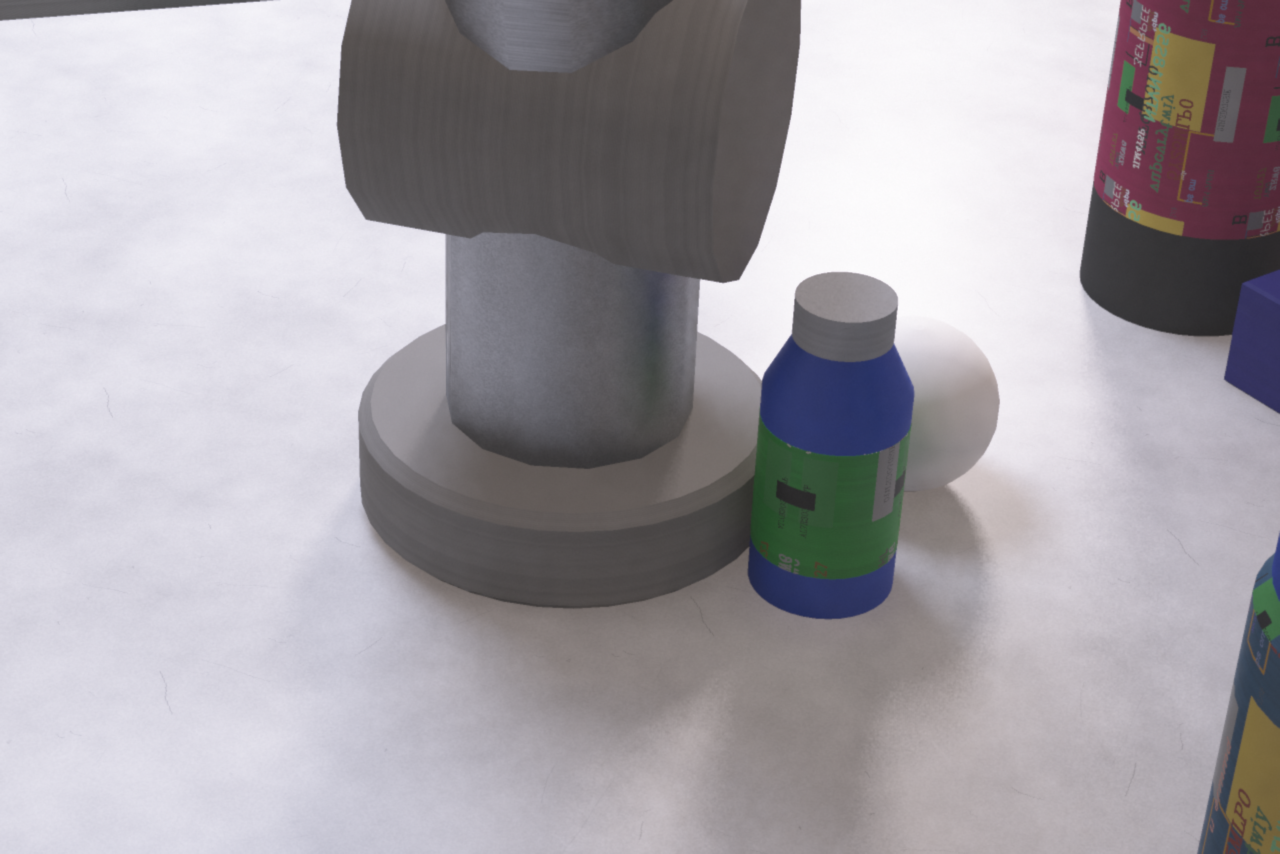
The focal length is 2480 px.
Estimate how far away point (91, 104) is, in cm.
103.2
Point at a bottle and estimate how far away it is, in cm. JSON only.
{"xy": [832, 452], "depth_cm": 71.7}
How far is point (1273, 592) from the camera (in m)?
0.554
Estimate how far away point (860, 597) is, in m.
0.748
